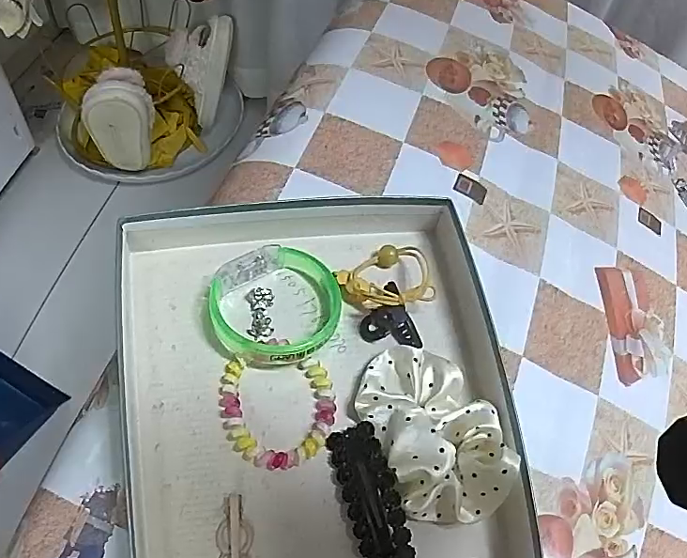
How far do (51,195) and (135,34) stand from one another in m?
0.400

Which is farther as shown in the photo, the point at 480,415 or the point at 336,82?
the point at 336,82

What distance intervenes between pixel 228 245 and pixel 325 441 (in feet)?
0.455

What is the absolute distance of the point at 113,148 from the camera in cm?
98.8

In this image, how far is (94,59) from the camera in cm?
116.4

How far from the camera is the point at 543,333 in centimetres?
38.1

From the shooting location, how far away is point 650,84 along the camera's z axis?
587mm

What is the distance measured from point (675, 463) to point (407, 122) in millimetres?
385

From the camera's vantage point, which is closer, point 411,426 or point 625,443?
point 411,426

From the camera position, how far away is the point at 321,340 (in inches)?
12.52

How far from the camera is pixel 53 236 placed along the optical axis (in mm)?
995

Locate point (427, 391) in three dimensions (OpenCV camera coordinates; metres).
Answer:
(0.047, 0.060, 0.316)

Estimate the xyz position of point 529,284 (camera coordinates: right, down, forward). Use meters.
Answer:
(0.133, -0.001, 0.399)

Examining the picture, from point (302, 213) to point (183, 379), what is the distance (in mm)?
125

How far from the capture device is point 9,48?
111.8 centimetres

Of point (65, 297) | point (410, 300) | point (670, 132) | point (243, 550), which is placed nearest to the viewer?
point (243, 550)

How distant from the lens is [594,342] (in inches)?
15.21

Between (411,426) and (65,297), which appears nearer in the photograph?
(411,426)

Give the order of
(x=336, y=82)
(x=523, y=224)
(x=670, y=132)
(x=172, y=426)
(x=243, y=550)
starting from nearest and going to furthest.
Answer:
(x=243, y=550)
(x=172, y=426)
(x=523, y=224)
(x=336, y=82)
(x=670, y=132)

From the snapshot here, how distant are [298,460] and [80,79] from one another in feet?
3.666

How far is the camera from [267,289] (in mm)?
351

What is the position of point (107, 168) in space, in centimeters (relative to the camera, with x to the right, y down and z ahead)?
(-45.1, -23.3, 106.7)

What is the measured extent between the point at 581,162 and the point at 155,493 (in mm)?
431
